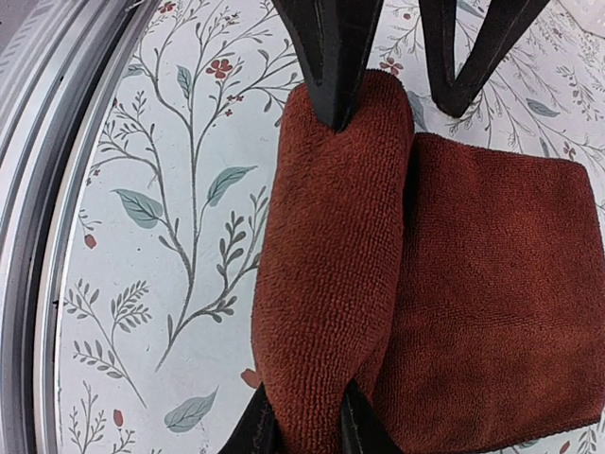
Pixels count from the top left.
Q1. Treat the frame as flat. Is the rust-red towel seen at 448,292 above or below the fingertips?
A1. In the frame, the rust-red towel seen at 448,292 is above the fingertips.

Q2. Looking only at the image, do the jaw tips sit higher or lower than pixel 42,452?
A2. The jaw tips are higher in the image.

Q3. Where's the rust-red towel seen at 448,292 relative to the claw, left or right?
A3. The rust-red towel seen at 448,292 is positioned to the gripper's right.

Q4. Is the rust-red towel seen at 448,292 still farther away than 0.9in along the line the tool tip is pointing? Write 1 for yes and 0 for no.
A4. 1

